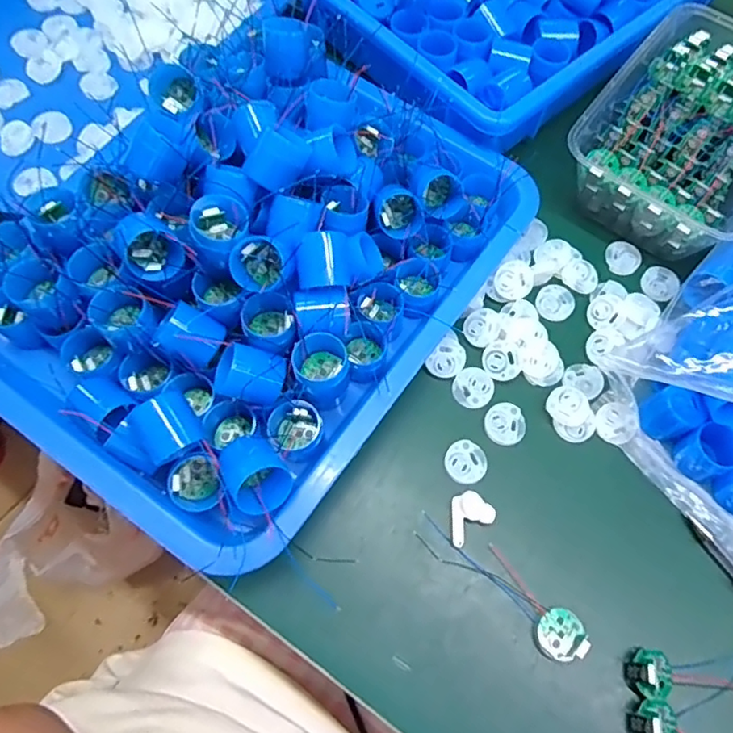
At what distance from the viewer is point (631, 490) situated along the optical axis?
33.1 cm

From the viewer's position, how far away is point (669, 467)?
338mm

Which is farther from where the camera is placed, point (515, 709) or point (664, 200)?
point (664, 200)

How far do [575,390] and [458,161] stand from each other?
0.590ft

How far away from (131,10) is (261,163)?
27.9 centimetres

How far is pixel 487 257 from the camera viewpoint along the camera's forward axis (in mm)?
369

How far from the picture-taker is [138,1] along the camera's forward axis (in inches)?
19.60

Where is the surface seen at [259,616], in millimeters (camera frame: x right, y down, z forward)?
(-53, 130, 306)

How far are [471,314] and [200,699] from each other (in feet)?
1.17

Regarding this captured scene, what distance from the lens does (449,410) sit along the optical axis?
0.36 metres

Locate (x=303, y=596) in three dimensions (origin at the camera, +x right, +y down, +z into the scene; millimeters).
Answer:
(-31, 124, 314)

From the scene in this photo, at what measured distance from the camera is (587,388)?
0.36 metres

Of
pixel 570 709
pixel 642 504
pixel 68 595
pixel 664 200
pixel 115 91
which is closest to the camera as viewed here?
pixel 570 709

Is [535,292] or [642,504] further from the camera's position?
[535,292]

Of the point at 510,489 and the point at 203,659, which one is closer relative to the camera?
the point at 510,489

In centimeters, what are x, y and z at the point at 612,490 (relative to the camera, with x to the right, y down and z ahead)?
(15.2, 7.5, 33.2)

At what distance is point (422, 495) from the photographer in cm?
33.7

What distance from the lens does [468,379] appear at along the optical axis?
0.36 m

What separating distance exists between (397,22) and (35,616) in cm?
80.1

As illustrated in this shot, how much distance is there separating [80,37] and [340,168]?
0.30 m

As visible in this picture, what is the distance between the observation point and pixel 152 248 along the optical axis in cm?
33.1

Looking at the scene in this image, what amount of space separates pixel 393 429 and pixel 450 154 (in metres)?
0.20

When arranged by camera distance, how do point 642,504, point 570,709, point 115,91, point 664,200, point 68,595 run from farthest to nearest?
point 68,595 > point 115,91 > point 664,200 > point 642,504 > point 570,709
